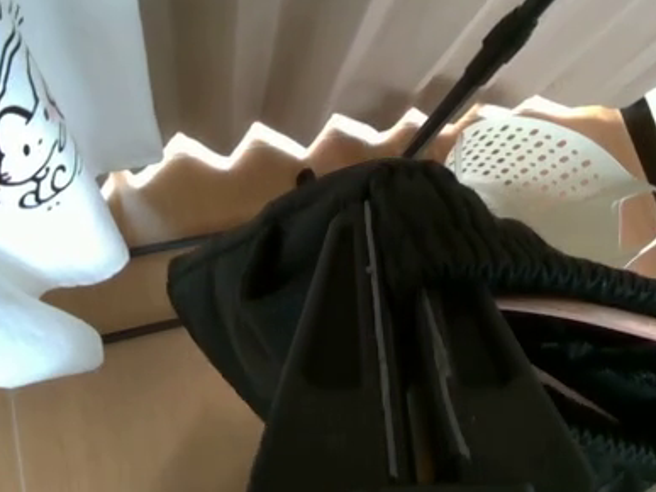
Query: distance from camera to pixel (319, 0)?
Result: 0.827 meters or so.
Query: Would you say pixel (126, 389) sits under 0.46 meters away from the camera? Answer yes or no.
Result: No
Query: Please tell me whether pixel (9, 21) or pixel (153, 270) is farther from the camera.
Result: Pixel (153, 270) is further away.
Query: distance camera pixel (256, 170)
Result: The depth is 1.272 meters.
Query: Please verify whether the lens is less than 2.3 meters from pixel (305, 112). Answer yes or no.
Result: Yes
